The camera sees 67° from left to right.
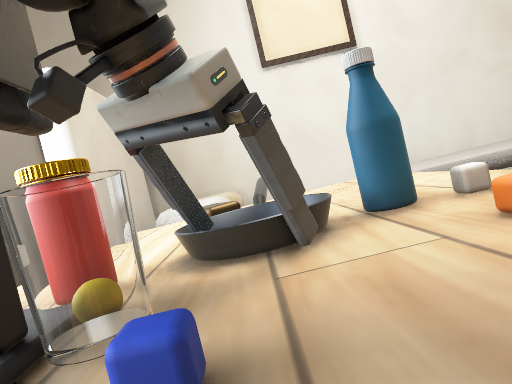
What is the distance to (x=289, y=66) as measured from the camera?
2.188 metres

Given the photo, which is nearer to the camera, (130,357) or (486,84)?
(130,357)

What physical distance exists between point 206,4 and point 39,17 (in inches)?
36.66

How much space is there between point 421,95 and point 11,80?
7.342 ft

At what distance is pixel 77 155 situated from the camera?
1355 millimetres

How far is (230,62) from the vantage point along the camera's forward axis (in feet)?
0.937

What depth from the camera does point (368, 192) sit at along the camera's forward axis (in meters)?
0.427

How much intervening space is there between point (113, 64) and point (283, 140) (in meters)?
1.959

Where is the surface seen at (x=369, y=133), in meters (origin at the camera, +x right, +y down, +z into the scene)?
(0.122, -0.063, 0.413)

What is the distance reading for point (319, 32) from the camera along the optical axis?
2.173 meters

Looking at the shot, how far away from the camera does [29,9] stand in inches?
84.31

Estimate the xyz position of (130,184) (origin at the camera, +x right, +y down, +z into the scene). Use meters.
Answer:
(-0.609, -0.036, 1.870)

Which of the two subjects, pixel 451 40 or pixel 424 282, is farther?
pixel 451 40

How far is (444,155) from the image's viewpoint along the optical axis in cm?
205.1

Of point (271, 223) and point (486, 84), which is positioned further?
point (486, 84)

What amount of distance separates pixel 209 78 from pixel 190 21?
211.7cm

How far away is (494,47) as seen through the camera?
87.09 inches

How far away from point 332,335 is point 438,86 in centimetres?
238.6

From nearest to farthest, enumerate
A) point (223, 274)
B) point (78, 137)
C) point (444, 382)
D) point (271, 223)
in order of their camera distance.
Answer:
1. point (444, 382)
2. point (223, 274)
3. point (271, 223)
4. point (78, 137)

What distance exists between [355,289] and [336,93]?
2126mm

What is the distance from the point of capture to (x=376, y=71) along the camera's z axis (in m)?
2.201

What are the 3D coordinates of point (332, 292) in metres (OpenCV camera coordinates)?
(0.042, 0.055, 0.210)

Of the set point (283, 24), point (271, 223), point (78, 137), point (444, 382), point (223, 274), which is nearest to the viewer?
point (444, 382)
